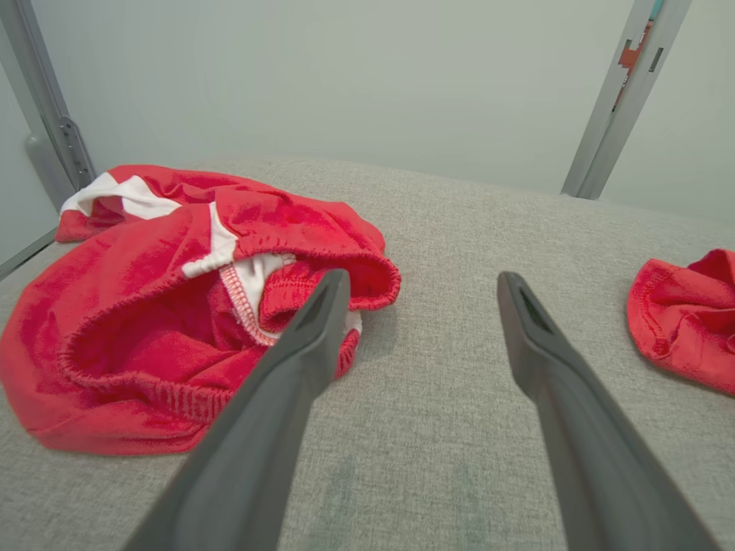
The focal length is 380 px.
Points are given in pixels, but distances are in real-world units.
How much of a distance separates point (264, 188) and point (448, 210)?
5.87 inches

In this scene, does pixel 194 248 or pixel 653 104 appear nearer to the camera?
pixel 194 248

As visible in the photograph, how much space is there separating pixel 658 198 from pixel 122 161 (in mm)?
1048

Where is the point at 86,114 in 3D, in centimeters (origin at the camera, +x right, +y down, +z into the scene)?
(-53.6, -30.9, 74.7)

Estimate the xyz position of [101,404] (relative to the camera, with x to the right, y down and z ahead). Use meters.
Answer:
(-0.103, 0.050, 0.155)

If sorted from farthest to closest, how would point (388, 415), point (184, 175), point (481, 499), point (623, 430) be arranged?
point (184, 175) → point (388, 415) → point (481, 499) → point (623, 430)

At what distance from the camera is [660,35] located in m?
0.476

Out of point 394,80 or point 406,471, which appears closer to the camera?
point 406,471

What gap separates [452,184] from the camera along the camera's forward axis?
0.368 metres

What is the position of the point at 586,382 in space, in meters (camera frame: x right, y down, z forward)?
(0.041, 0.020, 0.065)

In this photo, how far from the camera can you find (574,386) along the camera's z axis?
0.214 feet

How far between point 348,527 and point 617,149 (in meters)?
0.697

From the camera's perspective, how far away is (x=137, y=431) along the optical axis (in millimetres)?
152

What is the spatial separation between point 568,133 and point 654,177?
184 millimetres

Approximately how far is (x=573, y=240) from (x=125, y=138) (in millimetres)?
833

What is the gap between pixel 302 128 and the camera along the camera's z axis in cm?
67.9

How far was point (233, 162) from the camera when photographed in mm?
390

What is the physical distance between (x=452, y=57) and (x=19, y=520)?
649mm

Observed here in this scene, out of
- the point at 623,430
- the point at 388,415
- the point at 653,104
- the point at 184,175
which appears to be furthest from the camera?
the point at 653,104

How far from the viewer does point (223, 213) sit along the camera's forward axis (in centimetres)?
19.5

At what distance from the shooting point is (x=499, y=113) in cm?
59.2

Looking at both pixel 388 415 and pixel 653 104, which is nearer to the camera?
pixel 388 415

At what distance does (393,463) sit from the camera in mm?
156
